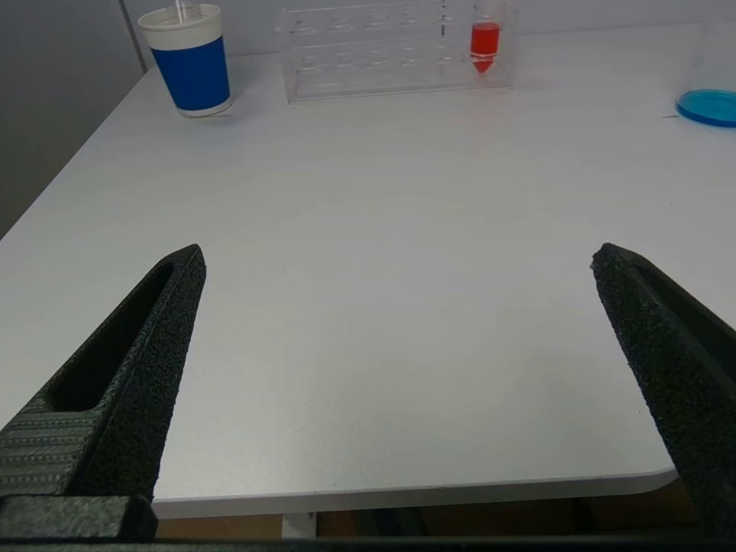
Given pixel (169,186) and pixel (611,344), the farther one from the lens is pixel (169,186).
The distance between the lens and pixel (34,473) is 2.5in.
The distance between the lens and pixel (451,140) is 17.4in.
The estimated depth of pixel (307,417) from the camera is 9.5in.
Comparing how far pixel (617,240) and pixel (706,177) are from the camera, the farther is pixel (706,177).
